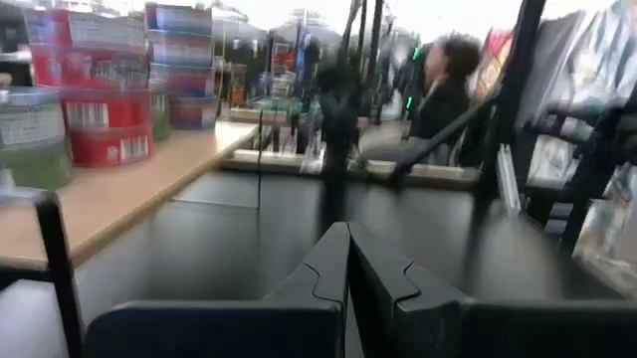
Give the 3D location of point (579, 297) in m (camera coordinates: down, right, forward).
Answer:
(0.142, 0.317, 0.390)

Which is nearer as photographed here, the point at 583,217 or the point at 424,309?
the point at 424,309

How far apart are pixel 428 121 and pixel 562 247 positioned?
173.3cm

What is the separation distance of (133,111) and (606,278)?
1.976 ft

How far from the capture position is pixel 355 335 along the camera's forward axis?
31.2 cm

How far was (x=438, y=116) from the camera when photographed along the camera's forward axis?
2100mm

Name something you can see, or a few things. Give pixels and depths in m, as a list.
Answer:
- person (443, 84): 2.040 m

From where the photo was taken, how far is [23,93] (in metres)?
0.20

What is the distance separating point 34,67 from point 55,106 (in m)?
0.06

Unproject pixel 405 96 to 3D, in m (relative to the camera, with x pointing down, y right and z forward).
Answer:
(-0.584, 0.586, 2.217)

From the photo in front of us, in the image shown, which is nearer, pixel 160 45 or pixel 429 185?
pixel 160 45

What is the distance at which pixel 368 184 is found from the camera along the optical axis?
737 millimetres

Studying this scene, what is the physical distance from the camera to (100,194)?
0.718 feet

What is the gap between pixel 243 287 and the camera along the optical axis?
0.37m

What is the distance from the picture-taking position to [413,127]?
2193mm

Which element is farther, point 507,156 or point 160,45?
point 507,156

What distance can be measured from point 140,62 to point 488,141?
2.329ft

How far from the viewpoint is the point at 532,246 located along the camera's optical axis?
1.665 feet
